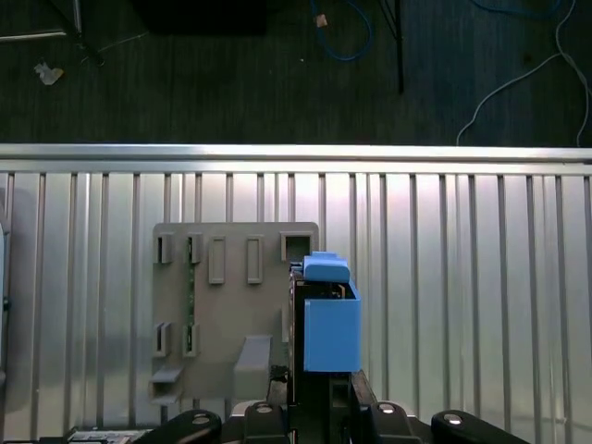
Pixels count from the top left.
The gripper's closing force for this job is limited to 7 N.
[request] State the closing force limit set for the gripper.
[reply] The closing force limit is 7 N.
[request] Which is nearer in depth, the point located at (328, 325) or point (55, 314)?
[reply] The point located at (328, 325).
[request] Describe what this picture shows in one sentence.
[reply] A gripper at the bottom of the view is at a blue and black part beside a grey plate with raised slots, on a ribbed metal work surface with a dark floor and cables beyond it.
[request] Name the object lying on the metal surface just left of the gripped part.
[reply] A grey plate with raised slots.
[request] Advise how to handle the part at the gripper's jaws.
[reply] Grip gently and keep it upright.
